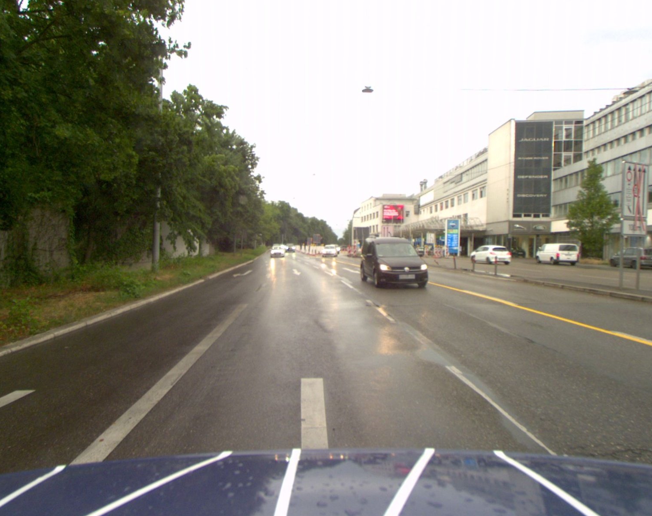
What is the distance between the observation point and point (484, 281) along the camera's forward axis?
1701 centimetres

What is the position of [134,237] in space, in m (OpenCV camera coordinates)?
(-9.28, -0.99, 18.23)

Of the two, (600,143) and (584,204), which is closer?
(584,204)

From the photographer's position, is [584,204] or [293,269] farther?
[584,204]

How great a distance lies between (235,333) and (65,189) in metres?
6.11

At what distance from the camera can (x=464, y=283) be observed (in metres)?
16.0

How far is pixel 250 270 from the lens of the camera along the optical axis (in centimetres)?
2556

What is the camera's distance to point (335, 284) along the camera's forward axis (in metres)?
16.1

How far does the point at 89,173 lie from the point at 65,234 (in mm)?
5788

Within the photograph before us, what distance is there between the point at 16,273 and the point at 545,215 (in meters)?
61.2

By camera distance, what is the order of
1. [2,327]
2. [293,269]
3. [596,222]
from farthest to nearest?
1. [596,222]
2. [293,269]
3. [2,327]

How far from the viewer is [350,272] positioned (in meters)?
22.6

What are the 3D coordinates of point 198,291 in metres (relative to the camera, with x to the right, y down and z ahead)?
(-5.01, 1.27, 14.87)

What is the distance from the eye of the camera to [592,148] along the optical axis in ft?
176

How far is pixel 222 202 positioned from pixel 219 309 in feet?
67.6

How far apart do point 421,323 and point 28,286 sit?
12.1 metres

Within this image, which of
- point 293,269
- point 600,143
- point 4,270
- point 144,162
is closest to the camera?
point 4,270

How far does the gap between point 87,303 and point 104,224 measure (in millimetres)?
6129

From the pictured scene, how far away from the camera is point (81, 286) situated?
11866 millimetres

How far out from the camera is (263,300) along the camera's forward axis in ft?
39.2

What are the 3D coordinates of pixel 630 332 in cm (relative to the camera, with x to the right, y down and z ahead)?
(545, 135, 759)

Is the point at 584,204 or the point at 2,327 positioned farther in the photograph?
the point at 584,204

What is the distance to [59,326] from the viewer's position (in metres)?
7.91
